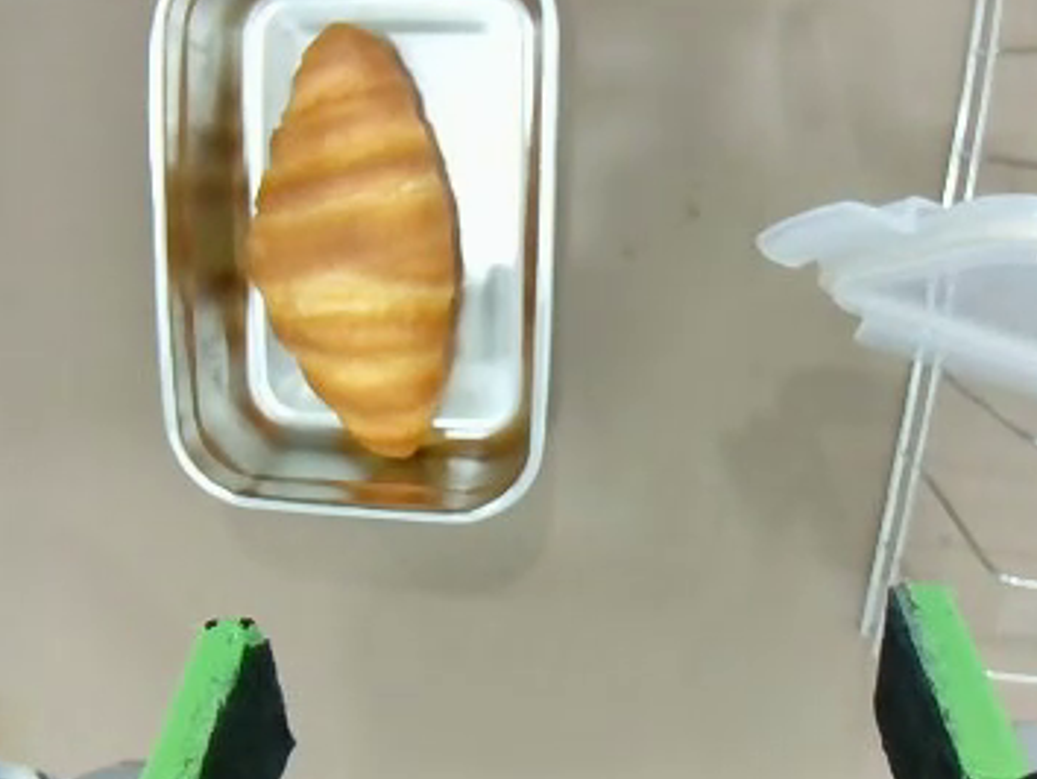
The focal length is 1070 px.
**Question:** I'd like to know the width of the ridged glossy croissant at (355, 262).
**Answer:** 6.8 centimeters

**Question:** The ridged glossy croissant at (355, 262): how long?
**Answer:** 13.8 centimeters

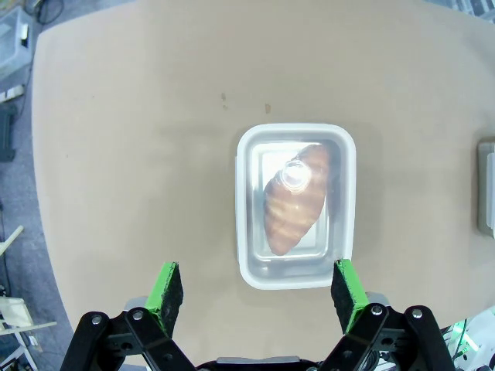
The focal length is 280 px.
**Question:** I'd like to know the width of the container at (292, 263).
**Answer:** 16.0 centimeters

